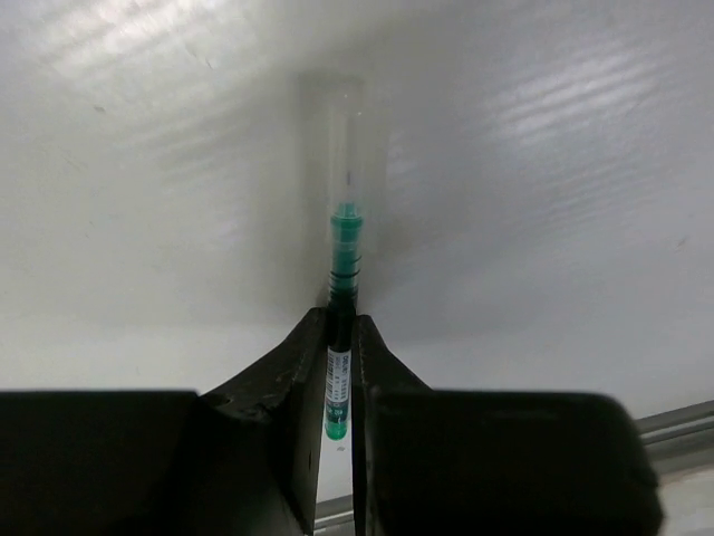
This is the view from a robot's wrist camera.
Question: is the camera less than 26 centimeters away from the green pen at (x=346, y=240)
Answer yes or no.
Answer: yes

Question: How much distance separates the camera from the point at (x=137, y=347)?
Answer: 15.6 centimeters

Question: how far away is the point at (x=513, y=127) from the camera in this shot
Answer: 11.6 centimeters

